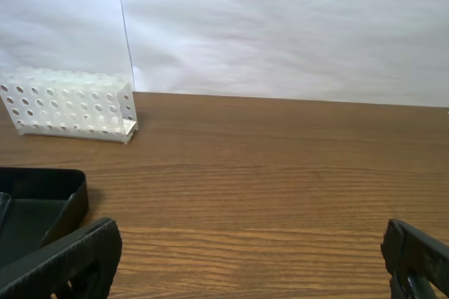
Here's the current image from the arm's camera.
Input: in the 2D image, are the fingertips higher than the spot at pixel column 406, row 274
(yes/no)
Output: Yes.
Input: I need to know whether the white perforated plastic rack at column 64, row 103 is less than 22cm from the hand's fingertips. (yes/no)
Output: No.
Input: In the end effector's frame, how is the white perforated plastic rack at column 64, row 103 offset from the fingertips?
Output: 29.8cm left, 6.0cm down and 33.1cm forward.
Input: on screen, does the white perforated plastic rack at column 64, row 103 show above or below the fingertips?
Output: Above.
